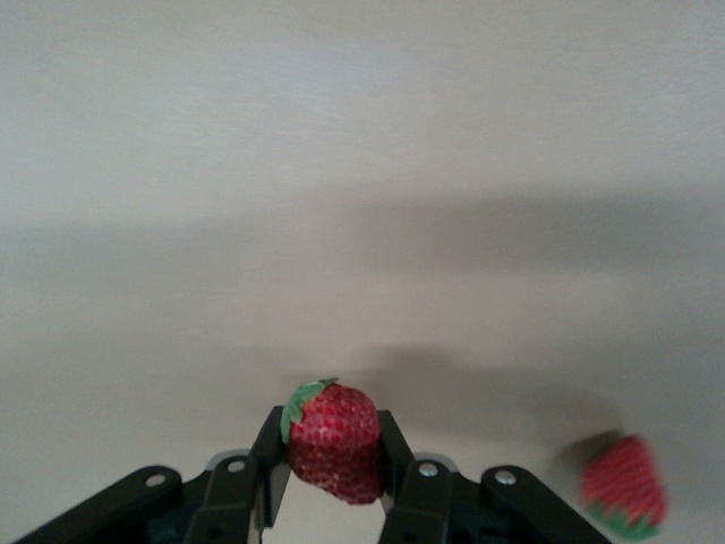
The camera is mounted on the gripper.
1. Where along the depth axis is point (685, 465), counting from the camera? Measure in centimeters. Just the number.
18.9
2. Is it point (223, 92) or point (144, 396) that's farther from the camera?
point (144, 396)
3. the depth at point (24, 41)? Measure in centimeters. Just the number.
18.0
